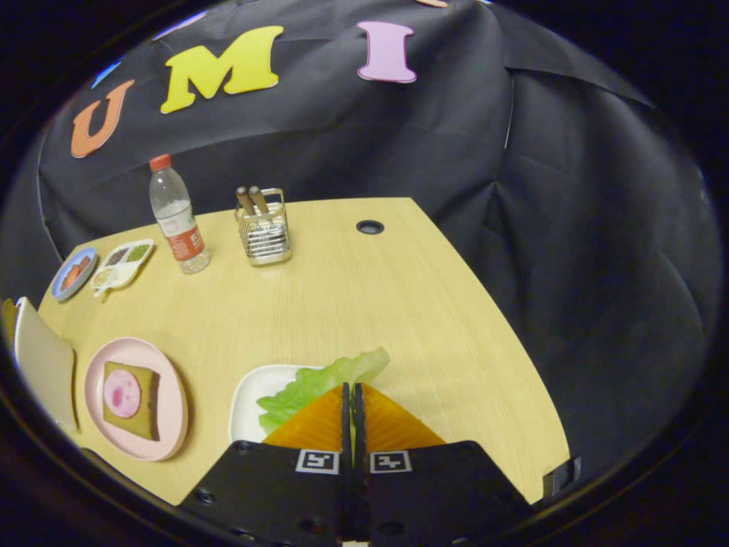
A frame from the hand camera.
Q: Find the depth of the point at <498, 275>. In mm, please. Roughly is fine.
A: 770 mm or so.
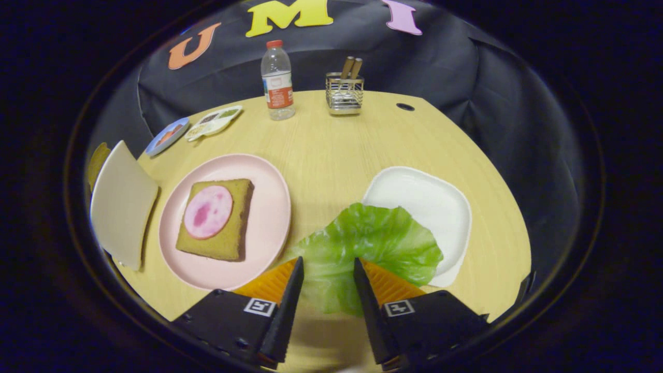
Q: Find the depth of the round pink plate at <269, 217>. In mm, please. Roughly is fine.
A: 181 mm or so.
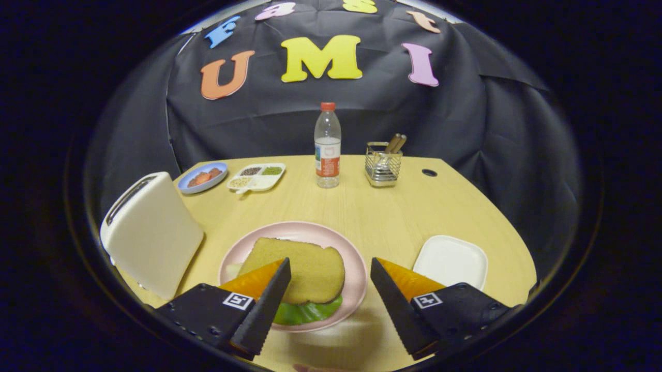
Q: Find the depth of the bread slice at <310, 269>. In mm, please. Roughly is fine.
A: 179 mm or so.
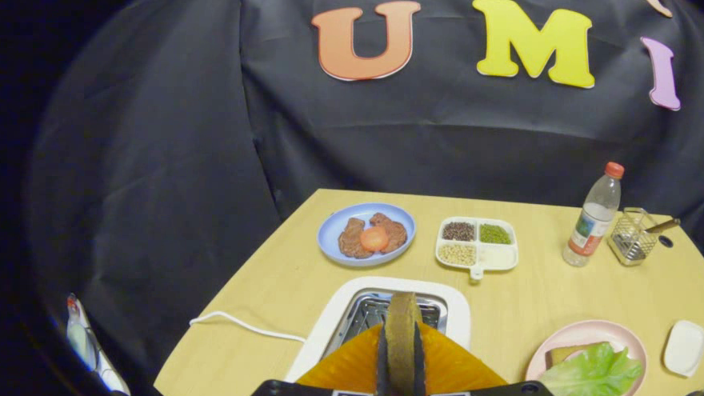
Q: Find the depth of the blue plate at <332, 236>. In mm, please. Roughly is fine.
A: 524 mm or so.
